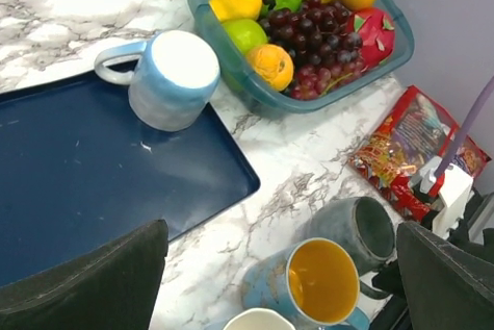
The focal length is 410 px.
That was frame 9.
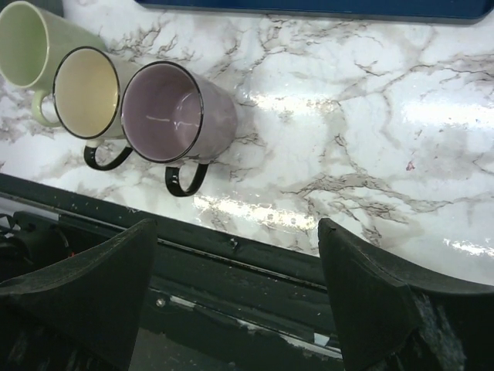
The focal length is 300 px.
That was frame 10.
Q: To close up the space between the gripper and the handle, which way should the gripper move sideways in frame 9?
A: left
